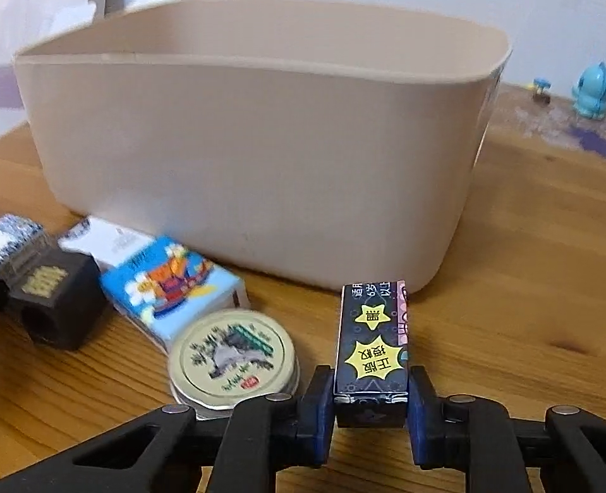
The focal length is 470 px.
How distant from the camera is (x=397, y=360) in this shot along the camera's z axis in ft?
0.458

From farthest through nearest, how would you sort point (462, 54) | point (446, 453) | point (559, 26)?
point (559, 26) > point (462, 54) > point (446, 453)

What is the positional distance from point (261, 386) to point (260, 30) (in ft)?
1.005

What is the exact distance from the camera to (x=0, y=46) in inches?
30.53

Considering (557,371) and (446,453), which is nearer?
(446,453)

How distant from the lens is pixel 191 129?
0.658ft

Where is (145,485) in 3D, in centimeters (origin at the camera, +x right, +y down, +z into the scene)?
(-2.5, 3.6, 6.3)

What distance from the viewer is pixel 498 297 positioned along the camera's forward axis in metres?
0.241

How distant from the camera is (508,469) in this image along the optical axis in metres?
0.065

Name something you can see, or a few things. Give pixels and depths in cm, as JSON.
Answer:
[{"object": "black starred box", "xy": [373, 352], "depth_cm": 14.4}]

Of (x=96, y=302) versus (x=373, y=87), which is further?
(x=96, y=302)

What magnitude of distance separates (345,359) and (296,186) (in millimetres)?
83

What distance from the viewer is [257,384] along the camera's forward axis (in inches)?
6.89

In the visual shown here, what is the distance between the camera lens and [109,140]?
0.230 metres

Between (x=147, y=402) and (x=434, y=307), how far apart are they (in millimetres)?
148

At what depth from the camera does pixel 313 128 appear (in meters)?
0.178

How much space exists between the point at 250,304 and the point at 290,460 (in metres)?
0.149

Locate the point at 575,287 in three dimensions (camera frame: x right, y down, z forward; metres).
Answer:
(0.159, 0.023, 0.244)
